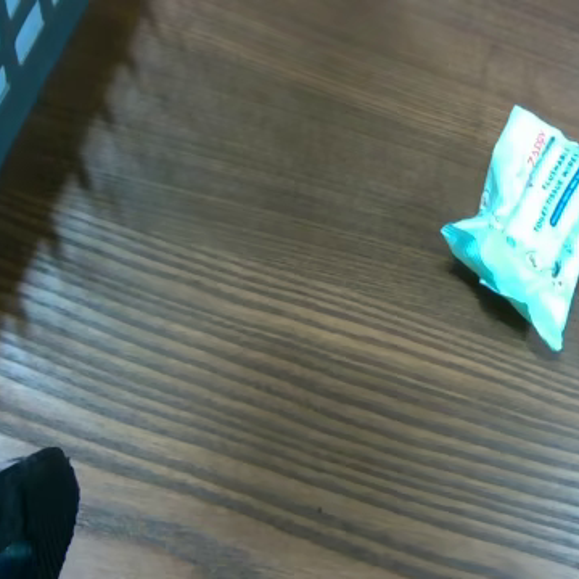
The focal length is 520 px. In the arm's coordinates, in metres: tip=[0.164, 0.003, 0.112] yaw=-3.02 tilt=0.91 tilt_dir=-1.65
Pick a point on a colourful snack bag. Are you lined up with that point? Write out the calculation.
Colourful snack bag: at (523, 240)
Spot straight below the gripper: (262, 502)
Offset right in the image ≈ 0.117 m
Offset up in the image ≈ 0.122 m
Image right, in the arm's axes = (cos(yaw), sin(yaw)) = (cos(-3.02), sin(-3.02)) = (-0.993, -0.121)
Image up, in the arm's axes = (-sin(yaw), cos(yaw)) = (0.121, -0.993)
Move = offset right × image right + offset up × image up = 0.117 × (-0.993, -0.121) + 0.122 × (0.121, -0.993) = (-0.101, -0.135) m
Goal = tip + move = (0.164, 0.003) + (-0.101, -0.135) = (0.063, -0.132) m
Distance to move = √((-0.101)² + (-0.135)²) = 0.169 m
Lined up (within 0.02 m)? 0.169 ≥ 0.02, so no
